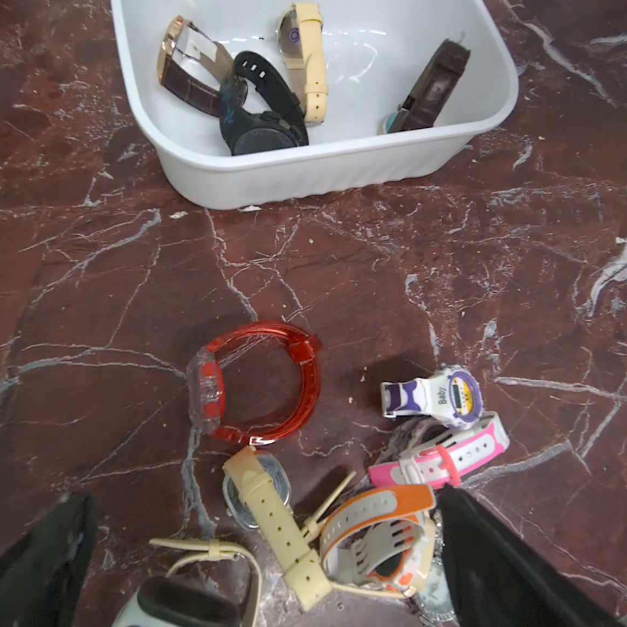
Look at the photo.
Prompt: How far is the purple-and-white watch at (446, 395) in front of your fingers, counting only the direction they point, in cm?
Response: Looks like 9.3 centimeters.

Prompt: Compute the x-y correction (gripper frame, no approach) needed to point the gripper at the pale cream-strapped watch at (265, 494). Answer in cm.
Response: It's 0.1 centimeters left and 7.1 centimeters down.

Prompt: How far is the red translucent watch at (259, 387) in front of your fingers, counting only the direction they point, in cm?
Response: Looks like 11.4 centimeters.

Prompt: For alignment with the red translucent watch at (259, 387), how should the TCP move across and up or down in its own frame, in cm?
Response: The in-plane displacement from the gripper axis to the red translucent watch at (259, 387) amounts to 0.4 centimeters left and 5.8 centimeters down.

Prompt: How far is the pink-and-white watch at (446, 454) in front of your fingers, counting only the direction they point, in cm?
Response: Looks like 7.2 centimeters.

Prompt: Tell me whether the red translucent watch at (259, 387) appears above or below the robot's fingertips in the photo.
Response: The red translucent watch at (259, 387) appears above the robot's fingertips in the photo.

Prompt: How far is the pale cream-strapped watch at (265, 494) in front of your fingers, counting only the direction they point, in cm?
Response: Looks like 5.6 centimeters.

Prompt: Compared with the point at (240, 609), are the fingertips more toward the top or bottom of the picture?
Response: The fingertips are nearer the top of the picture than the point at (240, 609).

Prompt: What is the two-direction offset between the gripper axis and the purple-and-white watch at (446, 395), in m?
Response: Move the gripper 0.098 meters right and 0.045 meters down.

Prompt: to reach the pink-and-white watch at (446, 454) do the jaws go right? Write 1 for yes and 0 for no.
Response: 1

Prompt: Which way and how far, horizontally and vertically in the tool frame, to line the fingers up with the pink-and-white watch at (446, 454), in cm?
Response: To line the gripper up with the pink-and-white watch at (446, 454) in its own frame, it should move 9.3 centimeters right and 6.4 centimeters down.

